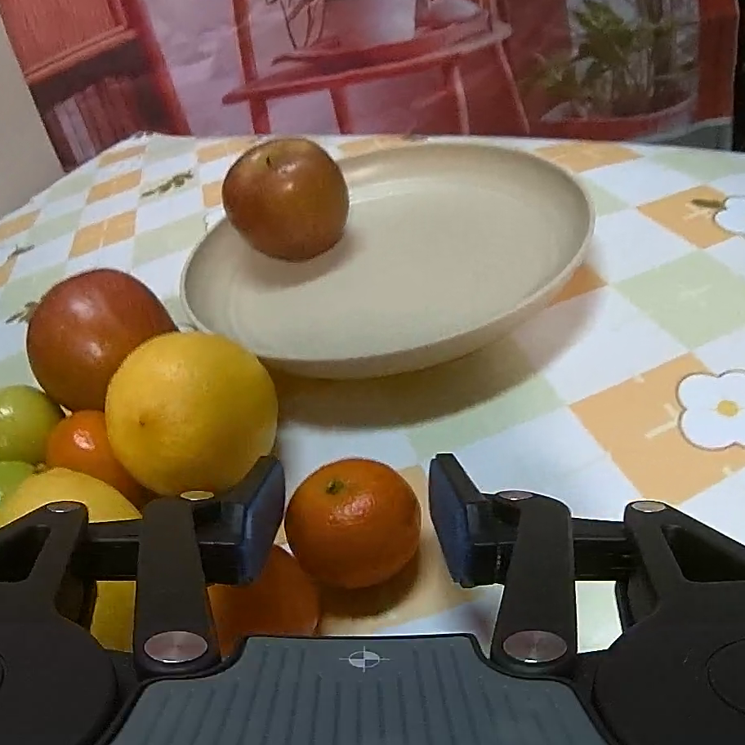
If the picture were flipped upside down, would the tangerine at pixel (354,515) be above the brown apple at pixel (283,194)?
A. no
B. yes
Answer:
B
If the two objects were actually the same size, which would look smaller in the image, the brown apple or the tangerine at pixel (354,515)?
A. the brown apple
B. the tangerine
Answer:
A
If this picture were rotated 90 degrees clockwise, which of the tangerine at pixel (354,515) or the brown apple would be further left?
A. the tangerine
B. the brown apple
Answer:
A
